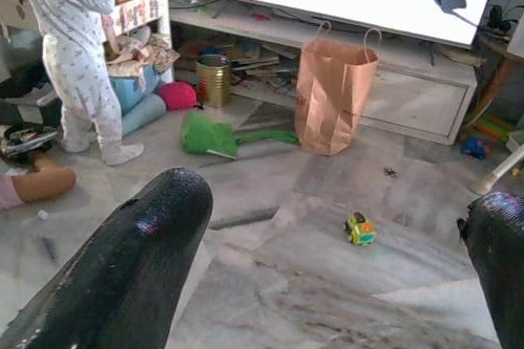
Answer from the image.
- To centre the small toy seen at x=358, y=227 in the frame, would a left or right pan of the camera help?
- Right.
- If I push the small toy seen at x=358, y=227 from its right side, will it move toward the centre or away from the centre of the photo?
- Toward the centre.
